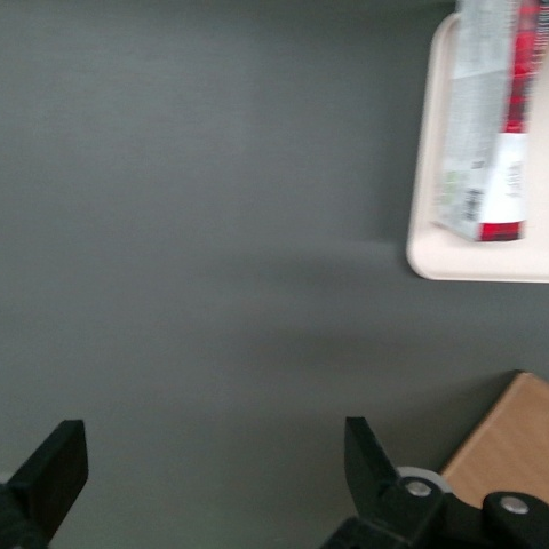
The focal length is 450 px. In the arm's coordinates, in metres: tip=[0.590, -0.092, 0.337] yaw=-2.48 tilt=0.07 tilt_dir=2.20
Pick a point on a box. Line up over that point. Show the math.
Box: pixel (493, 126)
Spot straight below the gripper: (232, 257)
Offset right in the image ≈ 0.223 m
Offset up in the image ≈ 0.127 m
Image right, in the arm's axes = (cos(yaw), sin(yaw)) = (cos(-2.48), sin(-2.48)) = (-0.789, -0.614)
Image up, in the arm's axes = (-sin(yaw), cos(yaw)) = (0.614, -0.789)
Move = offset right × image right + offset up × image up = 0.223 × (-0.789, -0.614) + 0.127 × (0.614, -0.789) = (-0.098, -0.237) m
Goal = tip + move = (0.590, -0.092) + (-0.098, -0.237) = (0.492, -0.329) m
Distance to move = √((-0.098)² + (-0.237)²) = 0.256 m
Lined up before moving (within 0.02 m)? 0.256 ≥ 0.02, so no
